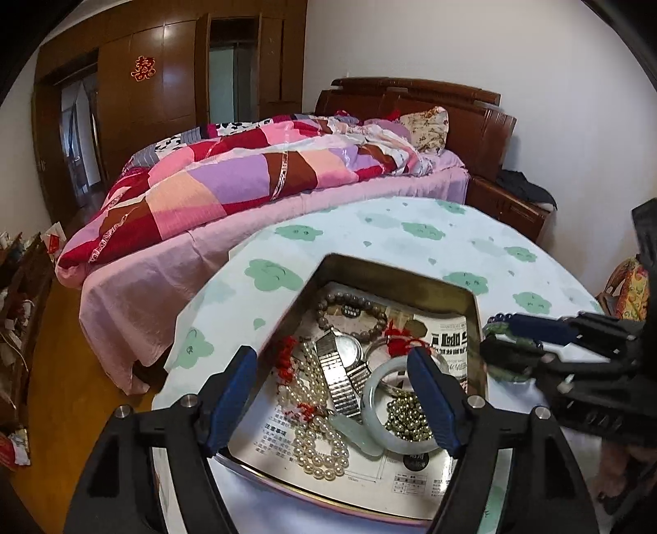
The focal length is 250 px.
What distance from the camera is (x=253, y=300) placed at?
0.236 m

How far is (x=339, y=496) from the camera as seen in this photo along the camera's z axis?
4.34 inches

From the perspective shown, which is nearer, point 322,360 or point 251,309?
point 322,360

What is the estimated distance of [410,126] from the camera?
4.529 ft

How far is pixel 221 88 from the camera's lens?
8.447 feet

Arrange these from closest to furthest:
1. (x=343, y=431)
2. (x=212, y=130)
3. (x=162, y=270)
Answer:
(x=343, y=431), (x=162, y=270), (x=212, y=130)

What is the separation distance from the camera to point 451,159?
1302 mm

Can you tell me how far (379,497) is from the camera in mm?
111

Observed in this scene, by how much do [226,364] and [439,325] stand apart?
195 mm

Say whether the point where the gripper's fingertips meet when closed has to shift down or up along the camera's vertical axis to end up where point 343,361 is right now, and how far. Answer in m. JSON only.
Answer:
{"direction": "down", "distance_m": 0.024}

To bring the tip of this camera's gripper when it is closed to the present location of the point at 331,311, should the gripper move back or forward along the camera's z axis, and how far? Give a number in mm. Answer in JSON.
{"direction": "forward", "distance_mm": 107}

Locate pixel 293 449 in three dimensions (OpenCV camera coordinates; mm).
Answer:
(-24, 105, 133)

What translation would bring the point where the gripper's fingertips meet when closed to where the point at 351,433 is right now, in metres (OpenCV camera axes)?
(0.013, 0.061, 0.009)

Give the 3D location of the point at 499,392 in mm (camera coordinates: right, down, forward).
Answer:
(148, 97, 171)

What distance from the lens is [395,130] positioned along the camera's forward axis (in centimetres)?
130.0

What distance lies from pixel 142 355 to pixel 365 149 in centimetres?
122.4

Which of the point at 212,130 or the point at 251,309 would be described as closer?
the point at 251,309

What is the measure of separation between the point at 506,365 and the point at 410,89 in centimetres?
215.4

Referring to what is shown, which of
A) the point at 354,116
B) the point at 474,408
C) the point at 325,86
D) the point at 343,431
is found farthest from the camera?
the point at 325,86

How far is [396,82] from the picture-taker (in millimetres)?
1539

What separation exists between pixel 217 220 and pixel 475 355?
27.74 inches

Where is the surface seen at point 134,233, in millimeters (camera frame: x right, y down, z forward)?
(-538, -137, 529)

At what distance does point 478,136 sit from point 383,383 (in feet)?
5.489

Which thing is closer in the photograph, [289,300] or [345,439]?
[345,439]

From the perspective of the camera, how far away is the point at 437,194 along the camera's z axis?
1144 millimetres

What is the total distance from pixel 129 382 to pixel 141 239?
1.609 feet

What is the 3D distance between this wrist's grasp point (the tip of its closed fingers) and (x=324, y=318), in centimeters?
9.2
